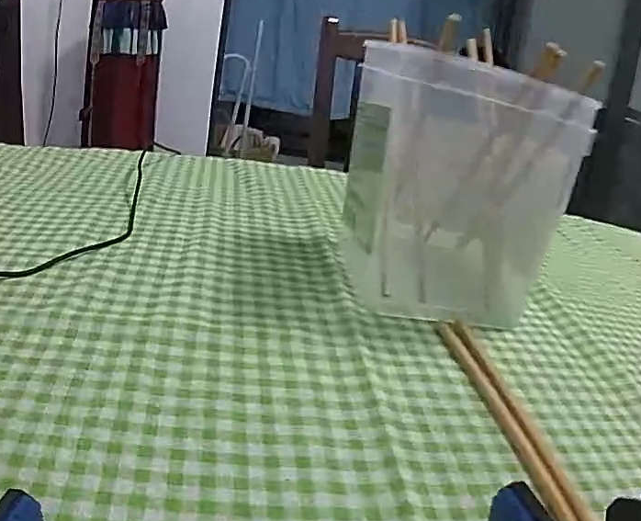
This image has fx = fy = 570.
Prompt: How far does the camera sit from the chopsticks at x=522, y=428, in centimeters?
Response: 28.5

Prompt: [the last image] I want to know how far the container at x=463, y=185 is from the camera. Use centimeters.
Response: 35.4

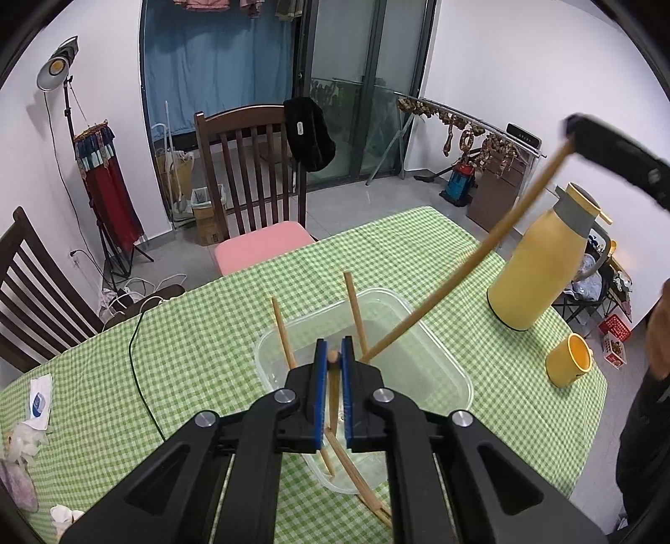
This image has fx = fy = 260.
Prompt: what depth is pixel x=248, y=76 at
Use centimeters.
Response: 198.3

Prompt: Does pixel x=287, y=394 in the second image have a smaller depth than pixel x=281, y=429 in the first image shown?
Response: Yes

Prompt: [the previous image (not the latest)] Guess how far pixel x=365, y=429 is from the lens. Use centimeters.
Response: 26.4

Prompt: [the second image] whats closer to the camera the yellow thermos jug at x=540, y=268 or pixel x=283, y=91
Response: yellow thermos jug at x=540, y=268

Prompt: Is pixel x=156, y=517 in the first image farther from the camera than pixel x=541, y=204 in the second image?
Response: No

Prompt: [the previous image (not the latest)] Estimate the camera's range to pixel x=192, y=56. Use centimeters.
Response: 185.8

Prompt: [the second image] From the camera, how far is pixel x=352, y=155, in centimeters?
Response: 219.0

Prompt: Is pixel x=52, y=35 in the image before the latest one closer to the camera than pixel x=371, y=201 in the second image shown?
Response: Yes

